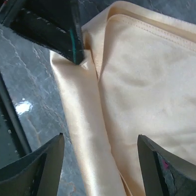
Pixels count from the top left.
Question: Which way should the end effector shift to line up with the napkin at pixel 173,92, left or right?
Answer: Right

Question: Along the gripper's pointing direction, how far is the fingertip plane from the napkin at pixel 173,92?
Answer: 67 mm

